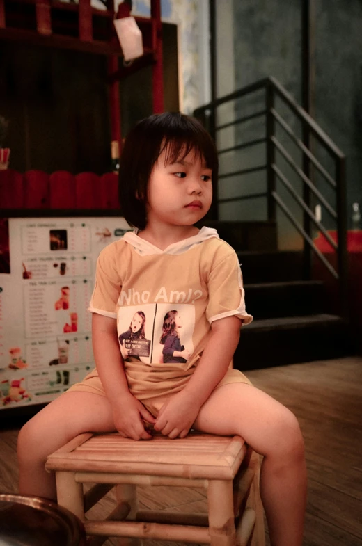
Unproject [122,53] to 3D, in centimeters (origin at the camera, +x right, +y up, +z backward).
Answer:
(-27, 100, -235)

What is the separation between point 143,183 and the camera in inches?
37.9

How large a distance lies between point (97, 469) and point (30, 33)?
196cm

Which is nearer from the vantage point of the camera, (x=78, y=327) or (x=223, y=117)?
(x=78, y=327)

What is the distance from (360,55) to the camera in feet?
14.8

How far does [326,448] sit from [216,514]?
1.14m

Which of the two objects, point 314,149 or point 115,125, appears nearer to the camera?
point 115,125

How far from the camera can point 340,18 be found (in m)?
4.42

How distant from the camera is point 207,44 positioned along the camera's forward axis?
4512 millimetres

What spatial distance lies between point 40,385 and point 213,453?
142cm

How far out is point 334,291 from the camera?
354cm

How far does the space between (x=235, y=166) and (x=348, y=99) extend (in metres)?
1.16

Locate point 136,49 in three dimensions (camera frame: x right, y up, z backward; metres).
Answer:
(-0.19, 0.98, -2.25)

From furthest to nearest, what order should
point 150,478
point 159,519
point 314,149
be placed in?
point 314,149
point 159,519
point 150,478

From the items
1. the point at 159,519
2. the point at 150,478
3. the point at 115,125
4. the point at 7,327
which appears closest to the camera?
the point at 150,478

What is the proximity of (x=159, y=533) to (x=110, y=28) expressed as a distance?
2.31 m

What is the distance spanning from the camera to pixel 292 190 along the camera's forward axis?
139 inches

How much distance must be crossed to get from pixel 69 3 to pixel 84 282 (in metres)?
1.29

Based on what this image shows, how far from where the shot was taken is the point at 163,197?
928 millimetres

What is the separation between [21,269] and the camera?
1.95m

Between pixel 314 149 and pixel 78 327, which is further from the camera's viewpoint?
pixel 314 149

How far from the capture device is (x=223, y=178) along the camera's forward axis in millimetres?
4652

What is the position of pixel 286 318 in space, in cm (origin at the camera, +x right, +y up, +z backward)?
(69, -29, -335)
